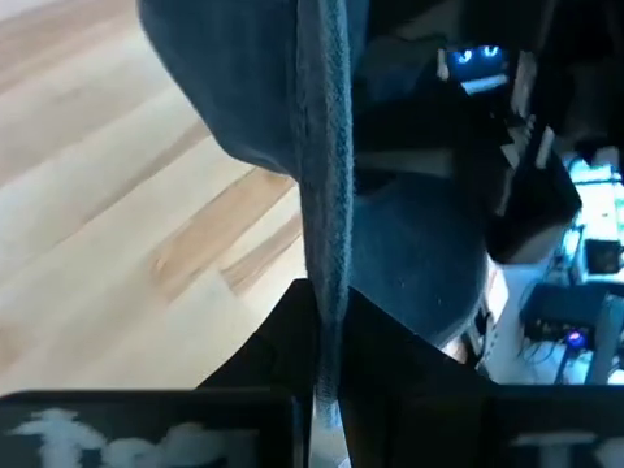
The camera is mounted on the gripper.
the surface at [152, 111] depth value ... 12 in
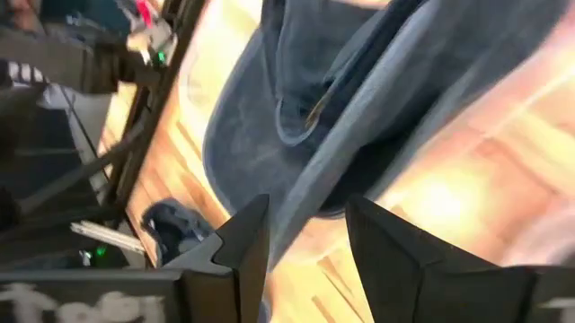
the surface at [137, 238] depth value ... 26 in
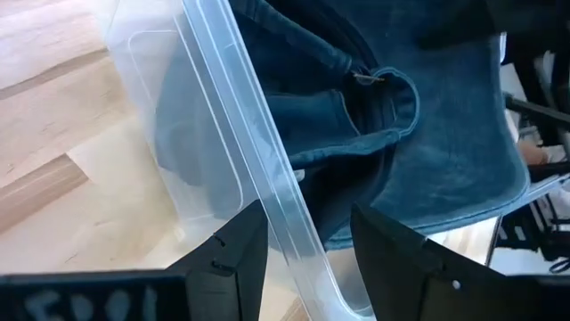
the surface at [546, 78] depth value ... 32 in
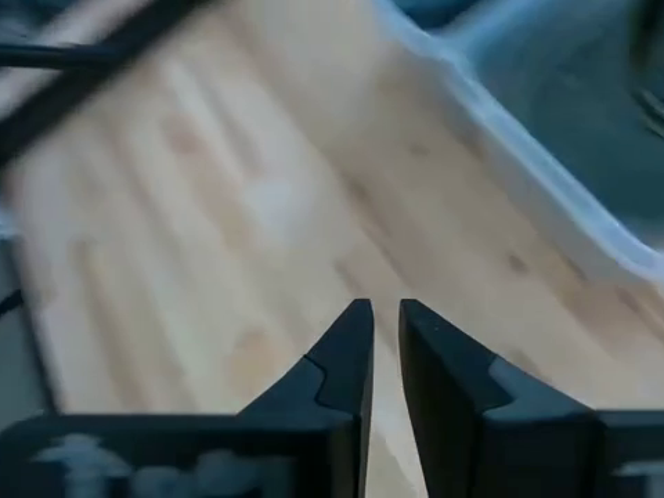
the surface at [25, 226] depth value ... 22 in
